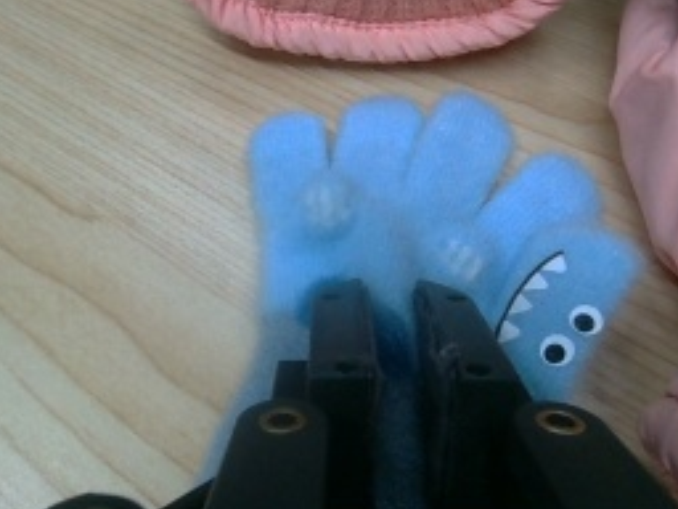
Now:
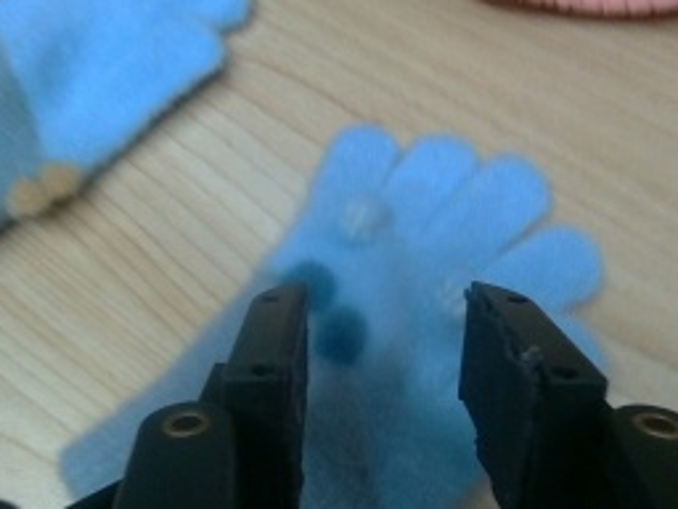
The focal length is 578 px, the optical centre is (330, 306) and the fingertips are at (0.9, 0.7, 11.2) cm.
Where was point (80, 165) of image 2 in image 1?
out of view
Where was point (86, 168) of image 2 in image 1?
out of view
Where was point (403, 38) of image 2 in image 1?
[143, 106]
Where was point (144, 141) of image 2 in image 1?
out of view
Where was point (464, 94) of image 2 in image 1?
[206, 173]
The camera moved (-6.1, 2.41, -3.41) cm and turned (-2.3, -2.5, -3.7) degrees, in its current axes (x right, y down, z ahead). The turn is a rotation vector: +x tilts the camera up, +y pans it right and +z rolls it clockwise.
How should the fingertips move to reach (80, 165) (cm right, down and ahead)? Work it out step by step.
Match in image 1: out of view, so can't triangulate
Depth ≈ 15.2 cm
Right of the camera = (x - centre x) · depth / focal length = (80 - 330) · 15.2 / 578 = -6.6 cm
Down from the camera = (y - centre y) · depth / focal length = (165 - 306) · 15.2 / 578 = -3.7 cm
From the fingertips = (right, down, depth) - fingertips = (-6.6, -3.7, 15.2) - (0.9, 0.7, 11.2) = (-7.5, -4.4, 4.0) cm
Between the fingers? no
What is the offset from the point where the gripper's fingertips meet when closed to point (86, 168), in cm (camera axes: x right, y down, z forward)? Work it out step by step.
Match in image 1: out of view, so can't triangulate
Depth ≈ 15.3 cm
Right of the camera = (x - centre x) · depth / focal length = (86 - 330) · 15.3 / 578 = -6.5 cm
Down from the camera = (y - centre y) · depth / focal length = (168 - 306) · 15.3 / 578 = -3.7 cm
From the fingertips = (right, down, depth) - fingertips = (-6.5, -3.7, 15.3) - (0.9, 0.7, 11.2) = (-7.4, -4.4, 4.1) cm
Between the fingers? no
